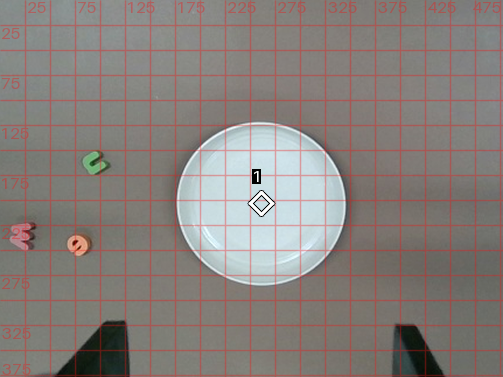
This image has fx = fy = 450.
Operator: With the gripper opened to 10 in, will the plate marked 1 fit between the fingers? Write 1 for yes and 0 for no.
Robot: 1
